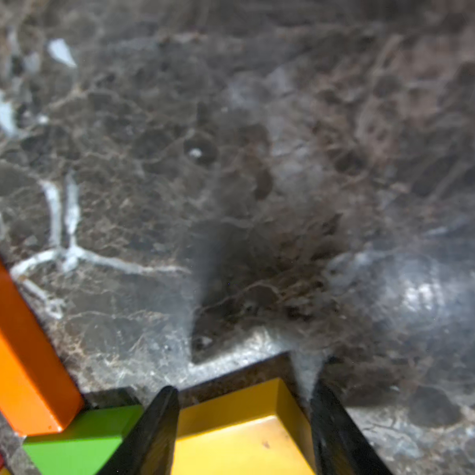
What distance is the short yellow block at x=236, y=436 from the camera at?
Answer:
Close to 9 cm.
